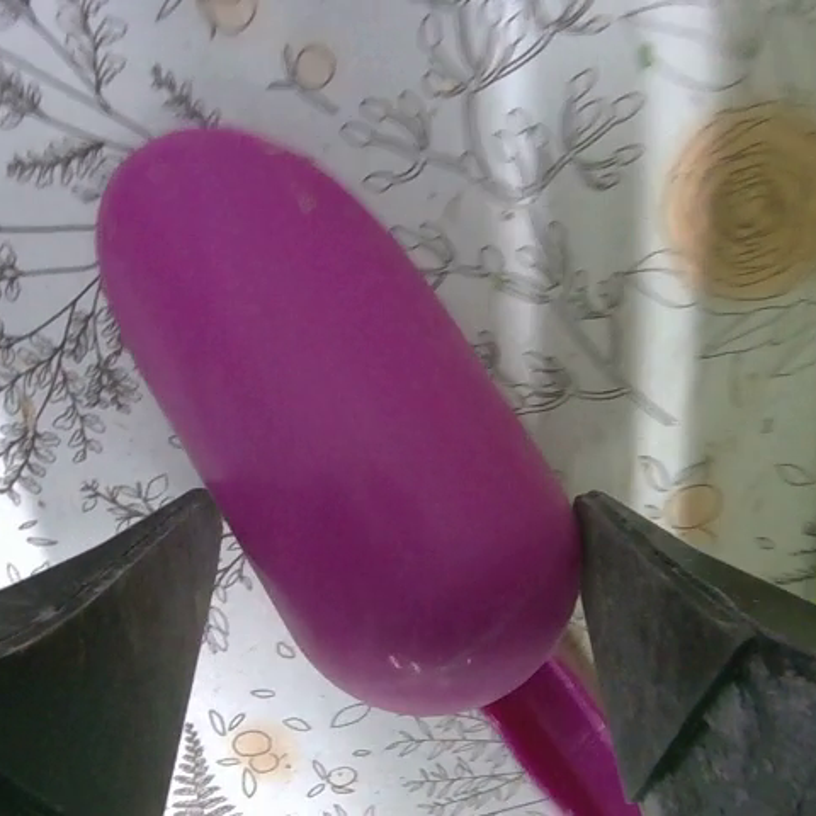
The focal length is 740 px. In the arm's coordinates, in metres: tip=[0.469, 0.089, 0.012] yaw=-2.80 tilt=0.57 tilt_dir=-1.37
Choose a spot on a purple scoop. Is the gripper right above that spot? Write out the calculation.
Purple scoop: at (364, 454)
Spot straight below the gripper: (395, 506)
Gap right in the image: about -0.006 m
Gap up in the image: about 0.021 m
Image right, in the arm's axes = (cos(yaw), sin(yaw)) = (cos(-2.80), sin(-2.80)) = (-0.942, -0.335)
Image up, in the arm's axes = (-sin(yaw), cos(yaw)) = (0.335, -0.942)
Move = gap right * image right + gap up * image up = -0.006 * (-0.942, -0.335) + 0.021 * (0.335, -0.942) = (0.013, -0.018) m
Target = tip + move = (0.469, 0.089) + (0.013, -0.018) = (0.482, 0.071) m
Length of the move = sqrt(0.013^2 + (-0.018)^2) = 0.022 m
Lined up (within 0.02 m)? 0.022 >= 0.02, so no
